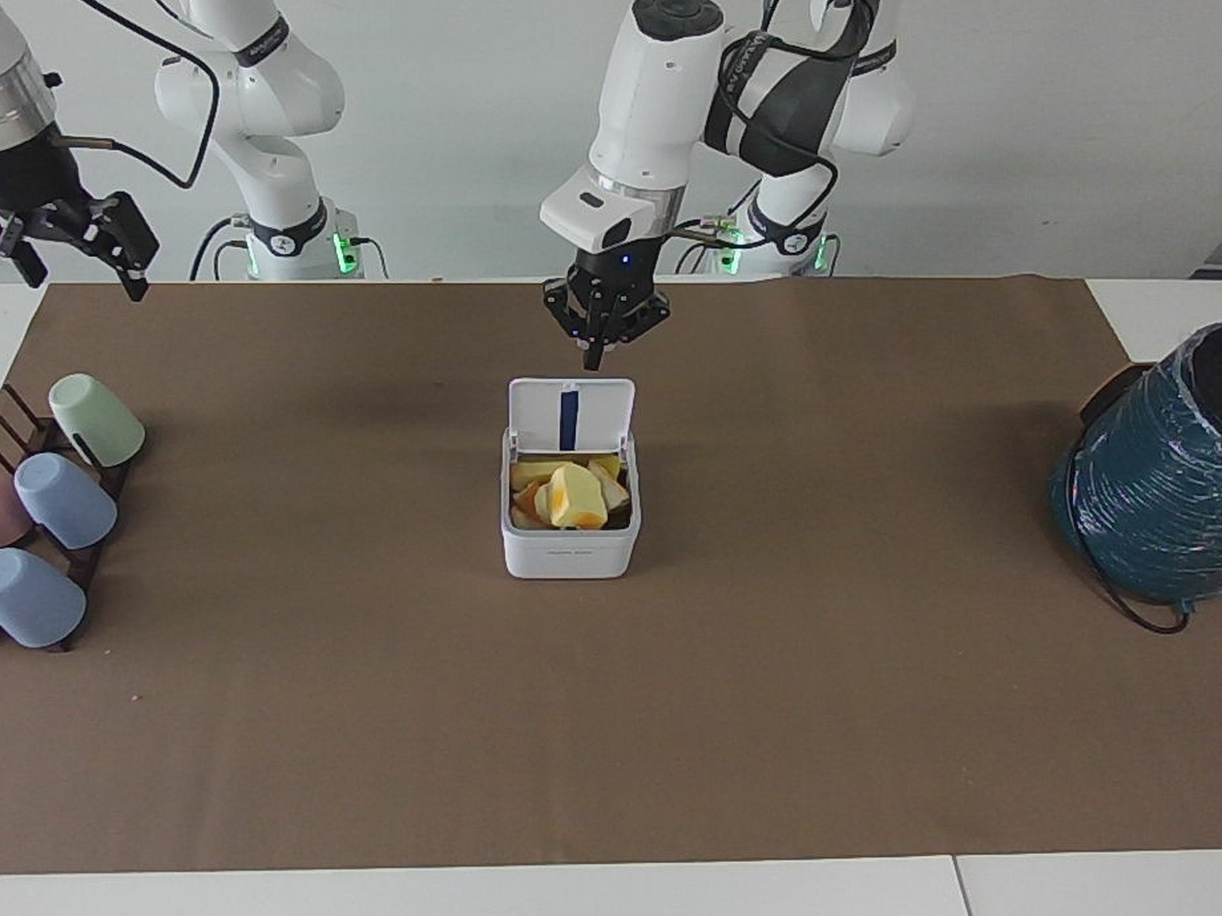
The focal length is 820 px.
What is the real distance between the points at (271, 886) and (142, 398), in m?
0.647
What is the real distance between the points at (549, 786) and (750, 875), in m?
0.207
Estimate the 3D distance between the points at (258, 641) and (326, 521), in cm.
16.1
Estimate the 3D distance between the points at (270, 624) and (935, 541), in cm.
79.1
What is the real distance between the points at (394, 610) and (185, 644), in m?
0.230
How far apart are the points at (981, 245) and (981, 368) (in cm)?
109.1
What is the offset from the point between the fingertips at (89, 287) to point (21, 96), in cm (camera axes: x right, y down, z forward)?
4.9, -9.7, -16.8
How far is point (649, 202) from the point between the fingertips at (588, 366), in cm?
22.2
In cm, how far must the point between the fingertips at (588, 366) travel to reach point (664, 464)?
25.1
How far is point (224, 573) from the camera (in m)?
0.952
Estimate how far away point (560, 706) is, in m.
0.869
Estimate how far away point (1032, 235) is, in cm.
204.6
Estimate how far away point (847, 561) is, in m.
0.977
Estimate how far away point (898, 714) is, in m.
0.869
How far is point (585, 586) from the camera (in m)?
0.947
